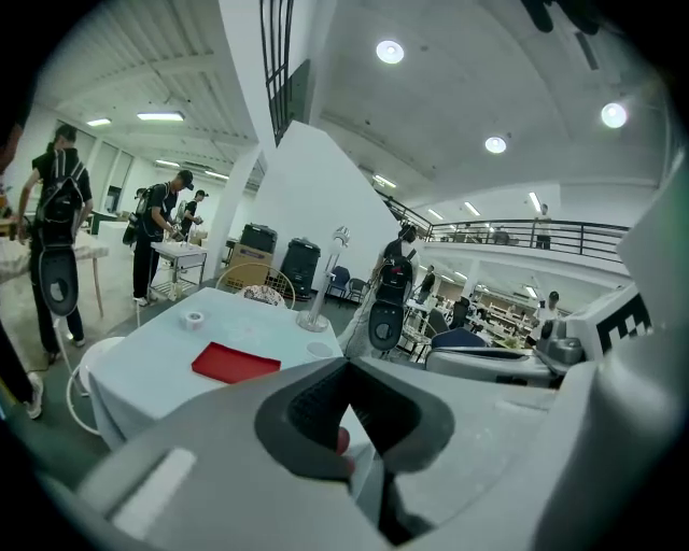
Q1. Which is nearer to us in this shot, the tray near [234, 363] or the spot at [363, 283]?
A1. Pretty sure it's the tray near [234, 363].

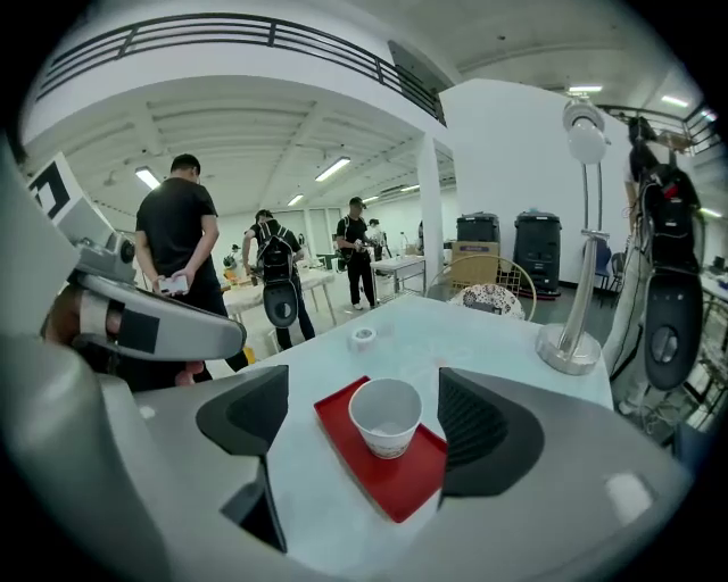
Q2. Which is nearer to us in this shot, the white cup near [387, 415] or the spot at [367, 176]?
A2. Pretty sure it's the white cup near [387, 415].

